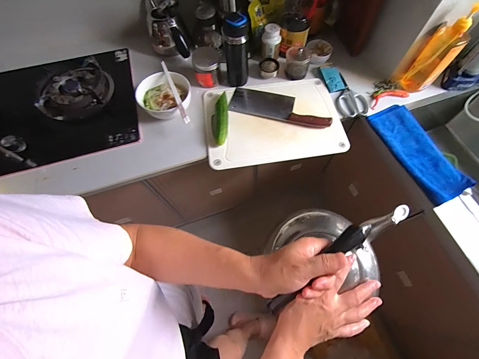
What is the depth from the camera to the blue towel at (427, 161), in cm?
69.5
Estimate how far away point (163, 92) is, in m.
0.683
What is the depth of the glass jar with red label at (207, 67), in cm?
77.0
